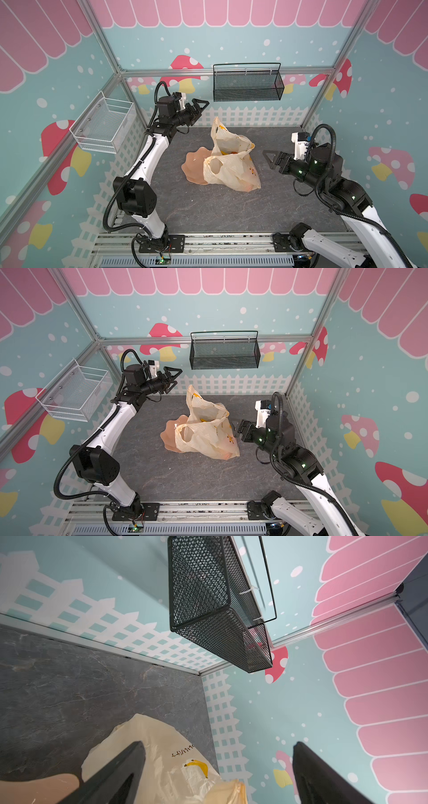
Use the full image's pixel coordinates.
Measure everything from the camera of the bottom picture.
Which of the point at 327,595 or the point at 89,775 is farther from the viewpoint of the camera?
the point at 327,595

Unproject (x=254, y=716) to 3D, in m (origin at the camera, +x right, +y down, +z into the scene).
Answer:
(0.198, 0.247, 0.778)

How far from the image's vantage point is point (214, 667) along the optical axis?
2.950ft

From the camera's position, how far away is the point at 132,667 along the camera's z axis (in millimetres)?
496

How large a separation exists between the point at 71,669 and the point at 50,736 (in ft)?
0.445

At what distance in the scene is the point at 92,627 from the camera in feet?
1.278

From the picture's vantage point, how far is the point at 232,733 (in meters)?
0.814

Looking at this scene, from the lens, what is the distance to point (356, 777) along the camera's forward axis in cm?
57.7

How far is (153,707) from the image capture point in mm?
524

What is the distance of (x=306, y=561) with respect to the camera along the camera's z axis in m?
0.381

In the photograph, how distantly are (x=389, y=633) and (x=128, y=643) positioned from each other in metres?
0.989

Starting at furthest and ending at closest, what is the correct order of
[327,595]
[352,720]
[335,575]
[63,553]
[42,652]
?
[352,720] → [327,595] → [335,575] → [42,652] → [63,553]

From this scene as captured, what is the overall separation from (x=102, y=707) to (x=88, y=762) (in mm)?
136

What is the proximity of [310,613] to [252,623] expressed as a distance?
305 millimetres

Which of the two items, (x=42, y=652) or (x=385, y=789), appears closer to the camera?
(x=42, y=652)

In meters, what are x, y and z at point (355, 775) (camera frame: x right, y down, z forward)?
(0.539, 0.396, 0.579)

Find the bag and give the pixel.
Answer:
(157, 751)

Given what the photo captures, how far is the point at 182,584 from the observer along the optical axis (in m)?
0.197
